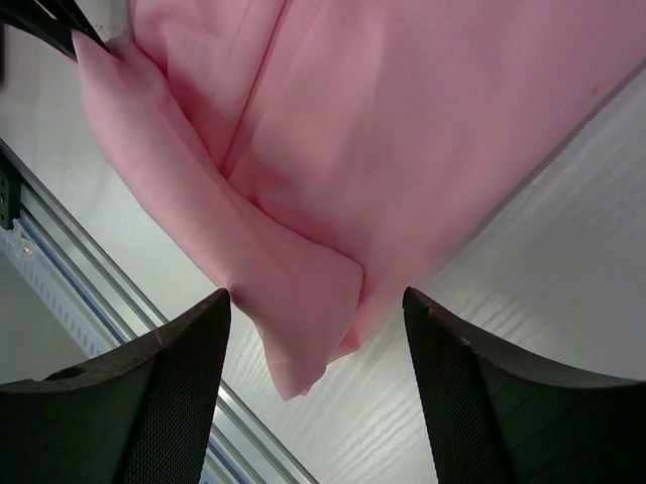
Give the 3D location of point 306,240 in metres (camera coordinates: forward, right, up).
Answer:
(0.193, -0.007, 0.001)

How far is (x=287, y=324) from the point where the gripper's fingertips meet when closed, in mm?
21

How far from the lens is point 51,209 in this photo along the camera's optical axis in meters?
0.35

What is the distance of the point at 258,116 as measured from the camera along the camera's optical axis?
196 millimetres

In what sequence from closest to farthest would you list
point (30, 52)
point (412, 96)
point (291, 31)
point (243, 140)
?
point (412, 96)
point (291, 31)
point (243, 140)
point (30, 52)

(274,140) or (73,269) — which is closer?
(274,140)

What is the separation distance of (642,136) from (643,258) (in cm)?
3.9

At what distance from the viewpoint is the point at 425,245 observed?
167 mm

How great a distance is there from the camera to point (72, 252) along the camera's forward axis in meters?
0.34

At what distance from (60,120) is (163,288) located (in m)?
0.15

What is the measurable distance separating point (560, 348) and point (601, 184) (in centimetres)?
6.3

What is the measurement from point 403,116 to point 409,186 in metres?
0.03

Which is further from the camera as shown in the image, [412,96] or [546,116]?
[412,96]

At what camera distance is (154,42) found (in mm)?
213

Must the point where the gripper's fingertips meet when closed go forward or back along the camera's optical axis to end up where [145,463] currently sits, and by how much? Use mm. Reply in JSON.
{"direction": "back", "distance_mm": 73}

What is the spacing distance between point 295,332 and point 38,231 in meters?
0.34

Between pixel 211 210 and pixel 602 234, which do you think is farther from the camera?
pixel 211 210

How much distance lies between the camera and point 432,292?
0.17m

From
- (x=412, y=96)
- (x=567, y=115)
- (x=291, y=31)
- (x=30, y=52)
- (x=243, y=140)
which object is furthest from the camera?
(x=30, y=52)

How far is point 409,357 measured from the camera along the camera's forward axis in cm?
18.9

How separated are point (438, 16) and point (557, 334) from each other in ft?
0.41

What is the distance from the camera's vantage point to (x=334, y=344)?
0.17 m

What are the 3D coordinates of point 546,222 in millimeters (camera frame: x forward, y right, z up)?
(141, 81, 7)

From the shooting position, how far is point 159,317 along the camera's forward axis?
0.30m

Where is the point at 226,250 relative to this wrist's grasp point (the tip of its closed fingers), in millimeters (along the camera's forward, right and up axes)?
(15, -37, 18)

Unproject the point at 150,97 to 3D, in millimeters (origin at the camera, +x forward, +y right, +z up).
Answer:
(191, -83, 71)

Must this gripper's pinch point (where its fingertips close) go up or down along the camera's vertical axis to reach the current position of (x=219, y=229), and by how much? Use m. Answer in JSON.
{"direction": "up", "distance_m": 0.026}
